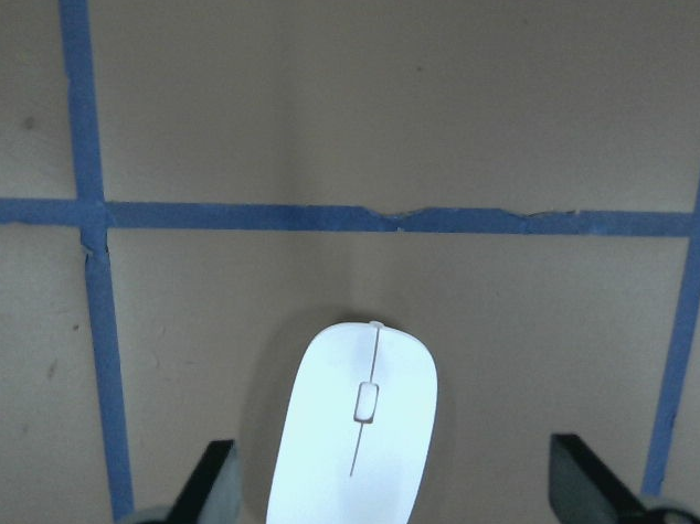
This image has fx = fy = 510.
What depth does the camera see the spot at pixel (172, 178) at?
0.193 m.

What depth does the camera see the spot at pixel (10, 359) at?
0.209 m.

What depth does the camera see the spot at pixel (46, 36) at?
0.179 m.

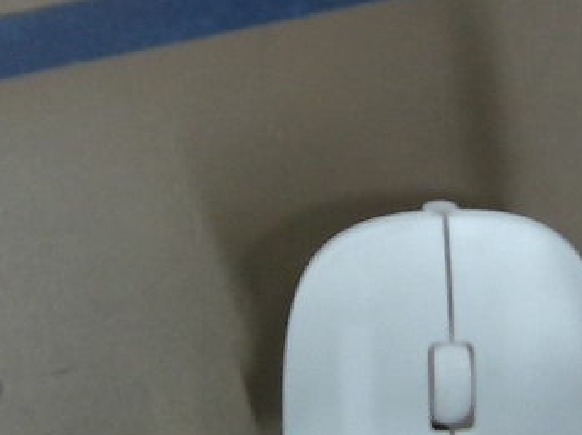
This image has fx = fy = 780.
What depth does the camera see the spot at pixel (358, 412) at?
0.136 m.

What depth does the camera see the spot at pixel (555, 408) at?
0.134 m.

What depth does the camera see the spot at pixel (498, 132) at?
0.136 m.

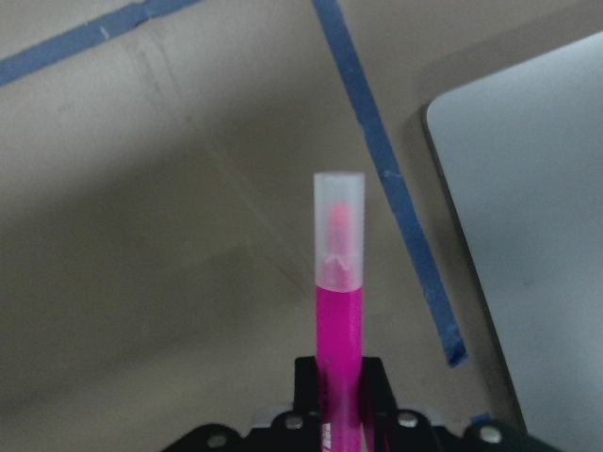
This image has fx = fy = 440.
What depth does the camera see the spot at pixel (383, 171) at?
0.200 m.

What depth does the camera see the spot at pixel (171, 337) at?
0.215 m.

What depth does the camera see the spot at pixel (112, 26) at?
0.187 m.

